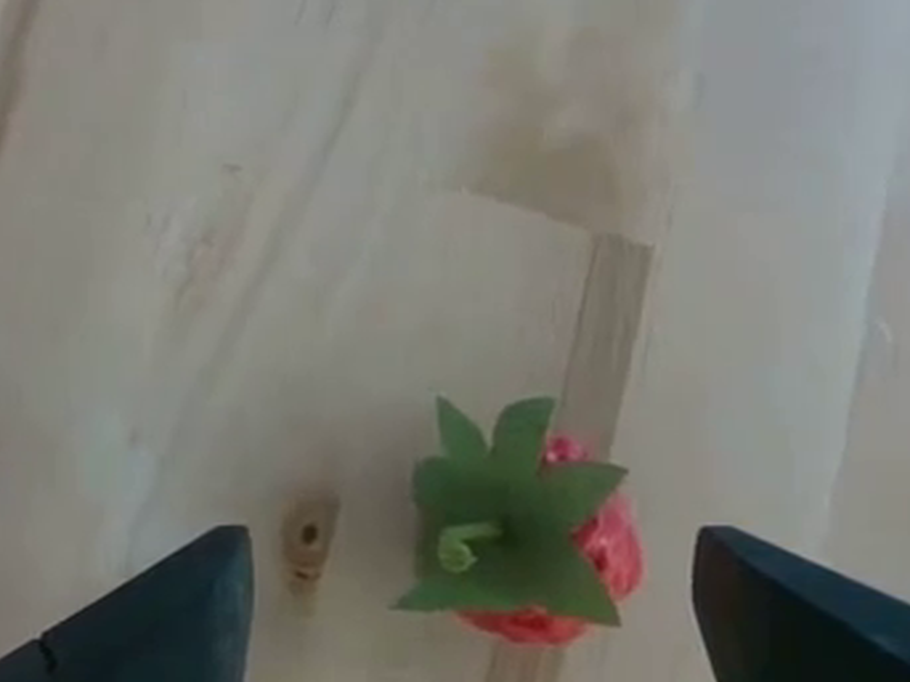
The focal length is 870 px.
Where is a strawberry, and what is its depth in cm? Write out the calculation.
Position in the image: (529, 563)
Opposite edges: (421, 507), (634, 533)
Size in pixels = sqrt((634 - 421)^2 + (533 - 507)^2) = 215 px
Real size: about 3.2 cm
Distance = focal length * real size / size in pixels = 870 * 3.2 / 215 = 12.9 cm
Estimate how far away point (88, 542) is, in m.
0.139
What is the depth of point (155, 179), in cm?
14.8
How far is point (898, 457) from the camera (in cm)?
16.2
